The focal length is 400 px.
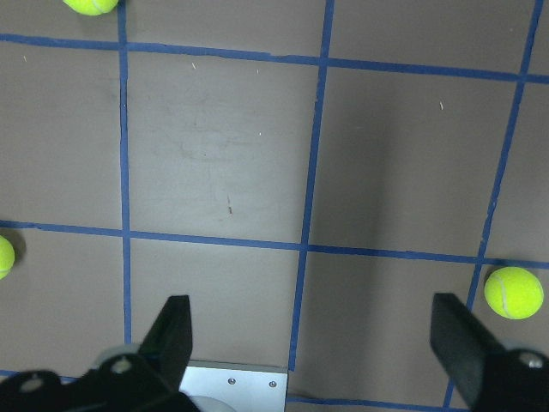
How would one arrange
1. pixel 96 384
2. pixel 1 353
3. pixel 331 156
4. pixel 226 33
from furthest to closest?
1. pixel 1 353
2. pixel 331 156
3. pixel 226 33
4. pixel 96 384

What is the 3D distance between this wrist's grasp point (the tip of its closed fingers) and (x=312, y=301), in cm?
40.6

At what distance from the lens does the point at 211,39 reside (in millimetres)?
464

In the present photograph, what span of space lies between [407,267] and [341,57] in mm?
283

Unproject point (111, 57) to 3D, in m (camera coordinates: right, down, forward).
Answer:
(-0.200, -0.173, 0.470)

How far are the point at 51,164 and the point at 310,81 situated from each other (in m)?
0.338

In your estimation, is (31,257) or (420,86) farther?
(31,257)

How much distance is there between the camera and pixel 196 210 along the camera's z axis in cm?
51.9

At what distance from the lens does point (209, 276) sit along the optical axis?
54.4cm

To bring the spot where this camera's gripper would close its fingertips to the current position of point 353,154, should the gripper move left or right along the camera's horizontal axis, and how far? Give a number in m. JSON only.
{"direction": "right", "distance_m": 0.078}

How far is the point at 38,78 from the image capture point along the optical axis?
1.562ft

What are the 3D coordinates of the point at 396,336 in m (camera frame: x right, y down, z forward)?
(0.163, 0.186, 0.566)

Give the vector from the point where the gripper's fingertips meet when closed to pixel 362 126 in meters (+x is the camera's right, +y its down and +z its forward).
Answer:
(0.087, -0.134, 0.330)

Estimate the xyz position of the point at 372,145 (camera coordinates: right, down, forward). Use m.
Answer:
(0.113, -0.073, 0.496)

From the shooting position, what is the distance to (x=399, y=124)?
19.24 inches

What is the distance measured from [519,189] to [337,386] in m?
0.370

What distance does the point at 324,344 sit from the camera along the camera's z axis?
570mm

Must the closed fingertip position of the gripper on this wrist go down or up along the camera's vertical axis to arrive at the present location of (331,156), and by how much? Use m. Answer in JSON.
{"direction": "up", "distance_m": 0.098}

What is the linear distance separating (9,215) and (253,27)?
394 millimetres

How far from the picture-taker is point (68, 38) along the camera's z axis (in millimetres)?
464

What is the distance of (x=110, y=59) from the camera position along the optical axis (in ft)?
1.544

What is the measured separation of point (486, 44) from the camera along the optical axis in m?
0.464

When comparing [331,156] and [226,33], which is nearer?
[226,33]

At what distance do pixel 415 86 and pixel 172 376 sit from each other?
0.448 meters

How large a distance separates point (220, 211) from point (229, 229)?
0.087 feet

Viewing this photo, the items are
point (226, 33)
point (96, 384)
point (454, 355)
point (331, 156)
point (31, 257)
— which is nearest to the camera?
point (96, 384)

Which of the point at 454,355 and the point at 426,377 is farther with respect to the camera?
the point at 426,377
